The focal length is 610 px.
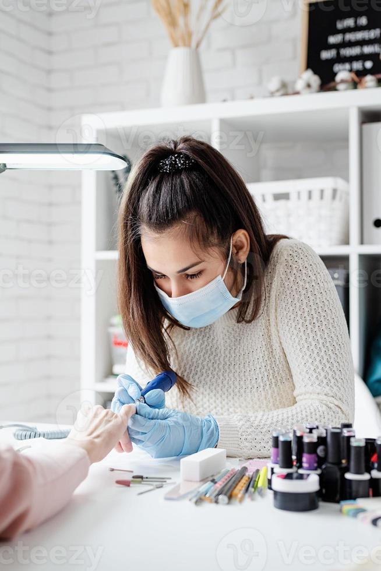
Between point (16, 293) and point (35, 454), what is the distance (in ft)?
6.45

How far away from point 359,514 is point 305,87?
5.41ft

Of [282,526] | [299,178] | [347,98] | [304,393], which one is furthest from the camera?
[299,178]

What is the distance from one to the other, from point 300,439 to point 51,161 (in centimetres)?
63

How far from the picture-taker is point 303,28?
2219mm

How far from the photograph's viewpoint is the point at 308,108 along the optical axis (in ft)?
6.52

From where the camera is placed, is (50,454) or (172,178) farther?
(172,178)

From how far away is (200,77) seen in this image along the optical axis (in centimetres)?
224

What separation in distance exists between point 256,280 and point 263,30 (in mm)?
1547

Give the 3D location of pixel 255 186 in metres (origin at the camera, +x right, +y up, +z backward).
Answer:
(0.22, 0.33, -2.04)

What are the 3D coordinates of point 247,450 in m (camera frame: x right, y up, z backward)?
(0.10, -0.29, -1.05)

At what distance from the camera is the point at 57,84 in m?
2.80

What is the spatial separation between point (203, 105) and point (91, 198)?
53cm

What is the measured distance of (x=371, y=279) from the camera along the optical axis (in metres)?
2.15

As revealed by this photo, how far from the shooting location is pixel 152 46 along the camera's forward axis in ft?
8.63

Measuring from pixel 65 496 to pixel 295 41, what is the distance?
2133 millimetres

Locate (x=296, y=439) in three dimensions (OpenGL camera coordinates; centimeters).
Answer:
(14, -21, -81)

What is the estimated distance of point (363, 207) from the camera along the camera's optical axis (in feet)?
6.43

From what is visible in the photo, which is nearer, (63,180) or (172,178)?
(172,178)

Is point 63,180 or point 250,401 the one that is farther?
point 63,180

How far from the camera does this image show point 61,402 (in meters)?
2.74

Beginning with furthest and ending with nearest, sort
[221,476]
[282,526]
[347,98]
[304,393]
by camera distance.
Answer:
[347,98] > [304,393] > [221,476] > [282,526]

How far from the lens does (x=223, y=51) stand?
98.7 inches
